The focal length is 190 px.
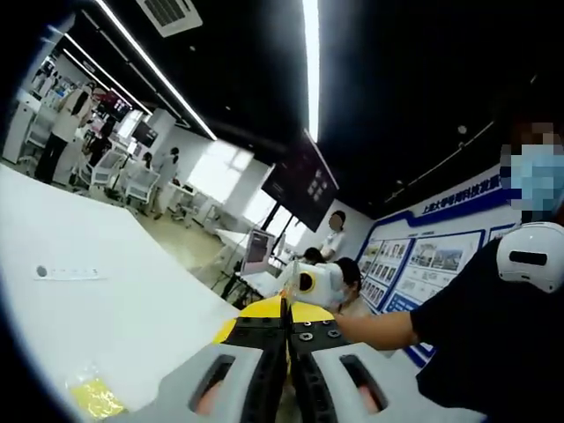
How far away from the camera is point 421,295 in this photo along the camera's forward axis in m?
1.37

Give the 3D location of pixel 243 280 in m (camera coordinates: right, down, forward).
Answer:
(-0.197, 0.322, 0.819)

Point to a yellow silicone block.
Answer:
(88, 398)

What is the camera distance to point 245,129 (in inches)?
165.77

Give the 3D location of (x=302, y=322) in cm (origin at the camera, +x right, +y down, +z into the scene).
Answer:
(0.8, 5.2, 7.7)

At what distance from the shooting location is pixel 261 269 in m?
1.07

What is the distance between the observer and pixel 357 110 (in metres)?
2.06

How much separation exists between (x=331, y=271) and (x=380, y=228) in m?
4.11

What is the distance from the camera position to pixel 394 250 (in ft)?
8.38

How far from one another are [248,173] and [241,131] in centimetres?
131.3

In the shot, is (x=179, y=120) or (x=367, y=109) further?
(x=179, y=120)

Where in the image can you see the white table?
(96, 307)

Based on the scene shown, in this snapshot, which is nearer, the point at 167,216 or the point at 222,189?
the point at 167,216

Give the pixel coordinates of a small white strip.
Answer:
[67,273]

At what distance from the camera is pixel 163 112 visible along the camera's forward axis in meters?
4.60

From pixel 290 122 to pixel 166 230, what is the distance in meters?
3.13

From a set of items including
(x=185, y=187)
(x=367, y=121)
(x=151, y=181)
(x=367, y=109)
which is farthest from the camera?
(x=185, y=187)

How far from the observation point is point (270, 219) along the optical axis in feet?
3.44

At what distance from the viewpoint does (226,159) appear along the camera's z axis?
5243 mm

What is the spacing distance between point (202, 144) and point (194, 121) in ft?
2.97
